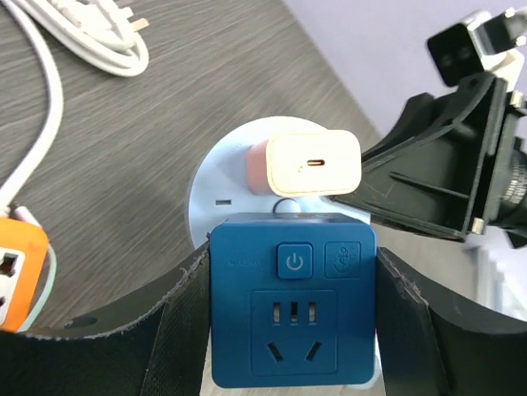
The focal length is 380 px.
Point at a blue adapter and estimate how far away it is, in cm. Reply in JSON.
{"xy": [293, 275], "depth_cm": 12.4}
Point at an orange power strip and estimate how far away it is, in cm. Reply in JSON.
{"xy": [24, 241], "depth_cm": 17.2}
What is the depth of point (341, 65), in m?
0.55
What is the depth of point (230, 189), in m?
0.20
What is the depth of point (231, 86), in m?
0.36
